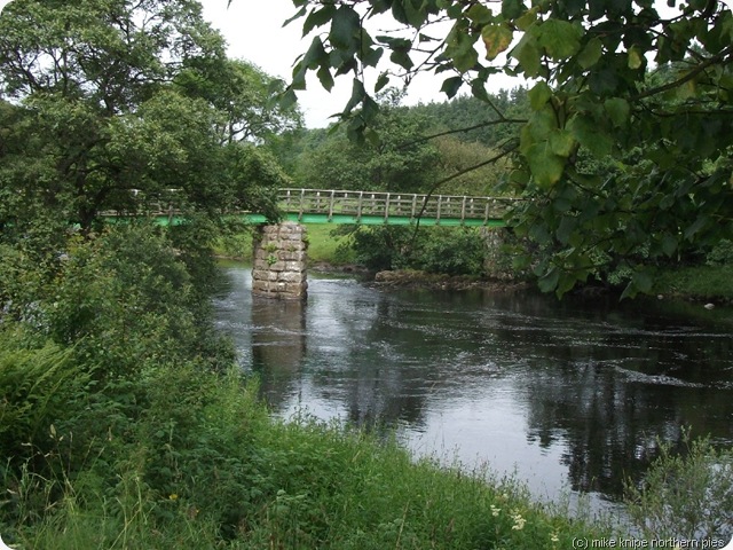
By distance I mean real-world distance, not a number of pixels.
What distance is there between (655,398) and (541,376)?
263 cm

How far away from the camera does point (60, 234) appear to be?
46.9 ft

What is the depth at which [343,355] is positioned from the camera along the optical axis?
19328 mm

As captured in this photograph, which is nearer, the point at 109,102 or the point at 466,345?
the point at 109,102

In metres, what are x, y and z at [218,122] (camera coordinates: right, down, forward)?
(-2.97, -3.06, 16.69)

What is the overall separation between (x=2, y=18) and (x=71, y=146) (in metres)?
2.53

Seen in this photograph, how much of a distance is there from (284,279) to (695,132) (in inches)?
1067

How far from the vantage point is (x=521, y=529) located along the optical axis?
499 centimetres

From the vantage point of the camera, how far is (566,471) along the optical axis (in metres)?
11.3

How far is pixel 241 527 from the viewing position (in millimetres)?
4000

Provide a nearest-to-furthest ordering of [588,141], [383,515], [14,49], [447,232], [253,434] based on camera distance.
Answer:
[588,141], [383,515], [253,434], [14,49], [447,232]

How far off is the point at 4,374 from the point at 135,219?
490 inches

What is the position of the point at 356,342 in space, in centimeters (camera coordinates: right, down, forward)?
(-25, 170, 2111)

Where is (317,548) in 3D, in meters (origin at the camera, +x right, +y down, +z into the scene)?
(-0.25, 1.39, 4.23)

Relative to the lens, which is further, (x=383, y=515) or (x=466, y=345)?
(x=466, y=345)

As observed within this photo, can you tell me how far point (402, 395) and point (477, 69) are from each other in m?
12.7

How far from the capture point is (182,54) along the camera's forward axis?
17406 millimetres

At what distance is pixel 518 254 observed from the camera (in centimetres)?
382

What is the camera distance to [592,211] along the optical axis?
11.1ft

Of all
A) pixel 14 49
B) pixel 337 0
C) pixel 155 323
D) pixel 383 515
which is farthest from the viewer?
pixel 14 49

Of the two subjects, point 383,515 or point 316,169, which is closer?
point 383,515

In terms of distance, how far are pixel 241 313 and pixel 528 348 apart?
9.23 metres

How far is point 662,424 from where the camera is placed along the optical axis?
1379 cm
